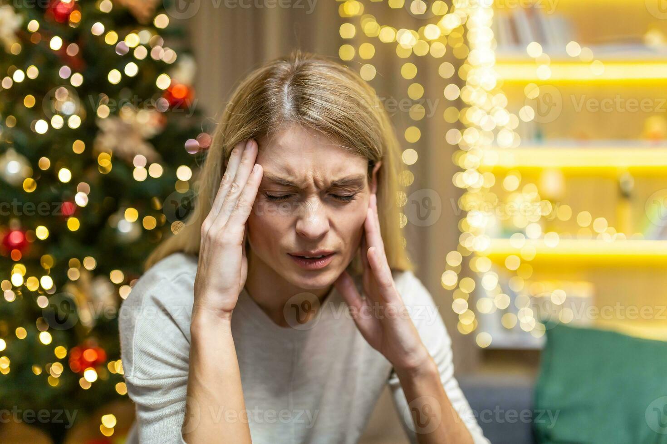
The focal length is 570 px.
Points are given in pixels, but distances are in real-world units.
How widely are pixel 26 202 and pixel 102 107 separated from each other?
438 mm

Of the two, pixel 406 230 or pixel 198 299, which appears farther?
pixel 406 230

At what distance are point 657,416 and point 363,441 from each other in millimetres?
1424

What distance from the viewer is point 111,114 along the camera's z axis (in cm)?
210

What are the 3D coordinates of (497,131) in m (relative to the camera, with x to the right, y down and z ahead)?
(0.75, -0.42, 2.62)

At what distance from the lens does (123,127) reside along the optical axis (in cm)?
211

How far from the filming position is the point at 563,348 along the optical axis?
164 cm

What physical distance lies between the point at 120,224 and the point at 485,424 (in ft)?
4.68

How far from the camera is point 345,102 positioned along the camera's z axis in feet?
3.50

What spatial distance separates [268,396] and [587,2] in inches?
97.6

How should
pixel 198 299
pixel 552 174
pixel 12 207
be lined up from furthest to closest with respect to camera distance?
pixel 552 174, pixel 12 207, pixel 198 299

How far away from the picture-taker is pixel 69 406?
2.15m

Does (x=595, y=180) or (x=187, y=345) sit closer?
(x=187, y=345)

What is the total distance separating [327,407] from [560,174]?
1.87 m

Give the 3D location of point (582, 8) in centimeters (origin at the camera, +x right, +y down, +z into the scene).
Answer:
(119, -102, 272)

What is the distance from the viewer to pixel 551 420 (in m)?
1.52

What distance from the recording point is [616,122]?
8.91 ft

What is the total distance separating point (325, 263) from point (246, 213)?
17 cm

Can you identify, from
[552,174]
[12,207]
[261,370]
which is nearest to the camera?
[261,370]

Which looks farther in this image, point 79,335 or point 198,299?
point 79,335

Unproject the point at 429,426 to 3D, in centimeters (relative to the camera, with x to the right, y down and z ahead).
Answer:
(19, 40, 112)

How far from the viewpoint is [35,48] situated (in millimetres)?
2049

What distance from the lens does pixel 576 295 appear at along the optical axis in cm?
266
